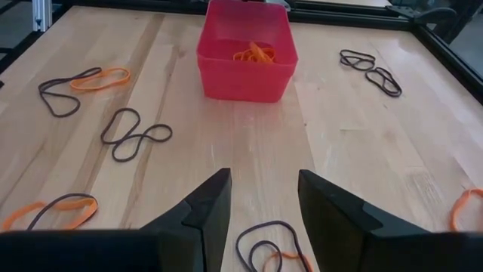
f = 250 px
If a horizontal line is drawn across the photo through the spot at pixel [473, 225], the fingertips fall above it.
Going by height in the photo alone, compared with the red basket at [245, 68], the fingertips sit lower.
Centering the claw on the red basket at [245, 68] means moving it 0 inches to the left and 1 inch up.
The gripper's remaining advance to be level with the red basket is 8 inches.
